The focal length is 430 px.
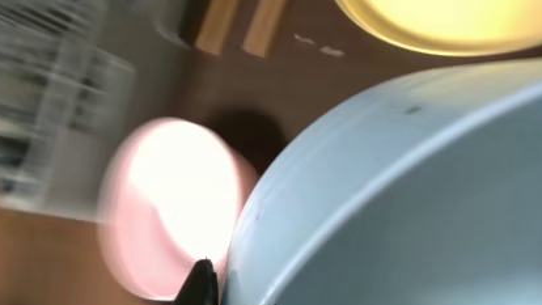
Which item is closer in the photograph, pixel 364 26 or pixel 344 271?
pixel 344 271

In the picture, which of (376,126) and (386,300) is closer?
(376,126)

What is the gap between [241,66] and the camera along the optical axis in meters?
0.35

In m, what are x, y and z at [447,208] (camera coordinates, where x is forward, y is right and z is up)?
(0.128, 0.050, -0.016)

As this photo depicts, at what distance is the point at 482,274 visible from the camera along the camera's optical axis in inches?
5.28

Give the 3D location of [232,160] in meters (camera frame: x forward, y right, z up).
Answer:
(0.282, -0.026, -0.005)

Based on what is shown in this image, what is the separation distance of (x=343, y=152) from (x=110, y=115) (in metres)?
0.29

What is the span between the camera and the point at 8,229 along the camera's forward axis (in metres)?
0.56

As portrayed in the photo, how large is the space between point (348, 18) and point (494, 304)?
0.21 meters

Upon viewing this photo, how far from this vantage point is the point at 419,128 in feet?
0.22

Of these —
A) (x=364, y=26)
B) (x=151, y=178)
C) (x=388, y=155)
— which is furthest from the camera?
(x=151, y=178)

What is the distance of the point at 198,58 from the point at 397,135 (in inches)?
12.82

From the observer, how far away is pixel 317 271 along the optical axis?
128 mm

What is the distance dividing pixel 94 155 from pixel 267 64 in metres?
0.15

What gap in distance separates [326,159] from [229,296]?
3.3 centimetres

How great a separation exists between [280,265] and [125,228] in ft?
0.96

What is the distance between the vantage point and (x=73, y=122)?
30.8 centimetres

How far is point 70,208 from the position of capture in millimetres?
318

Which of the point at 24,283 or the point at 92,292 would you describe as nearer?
the point at 92,292

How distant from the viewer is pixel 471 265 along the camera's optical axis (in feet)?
0.44

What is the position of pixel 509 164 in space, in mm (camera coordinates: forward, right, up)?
(120, 62, -3)

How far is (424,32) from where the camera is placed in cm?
26.2

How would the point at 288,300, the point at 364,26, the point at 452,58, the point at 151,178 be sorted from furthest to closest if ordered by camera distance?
the point at 151,178, the point at 364,26, the point at 452,58, the point at 288,300
